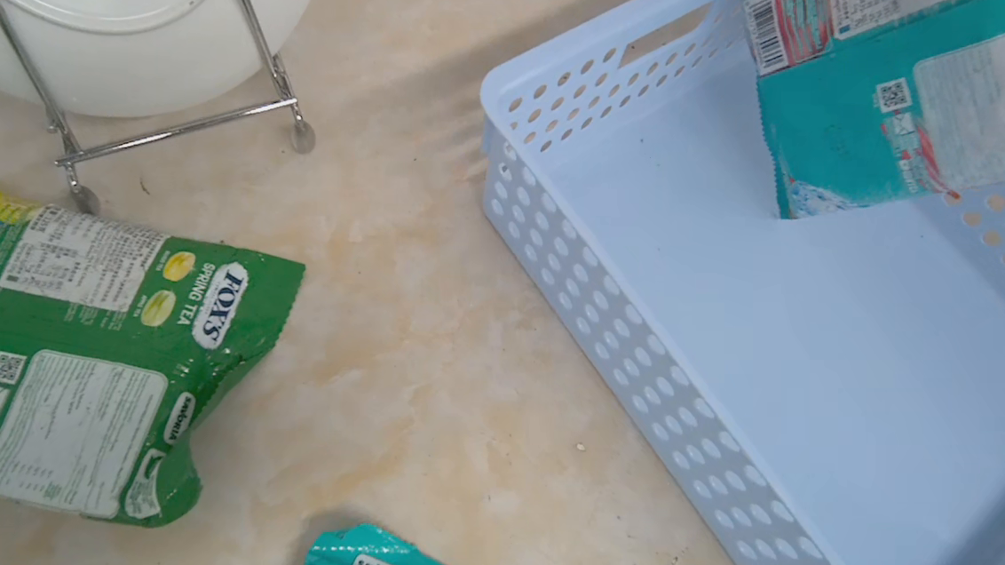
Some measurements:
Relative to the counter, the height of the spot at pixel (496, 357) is 0.0 centimetres.
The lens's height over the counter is 28.3 centimetres.
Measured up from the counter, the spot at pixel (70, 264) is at 1.7 centimetres.
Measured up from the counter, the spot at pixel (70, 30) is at 8.1 centimetres.
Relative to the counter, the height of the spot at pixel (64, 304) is 1.7 centimetres.
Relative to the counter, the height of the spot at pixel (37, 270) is 1.7 centimetres.
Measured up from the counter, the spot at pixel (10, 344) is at 1.8 centimetres.
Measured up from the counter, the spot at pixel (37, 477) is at 2.2 centimetres.
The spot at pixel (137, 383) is 2.1 centimetres above the counter.
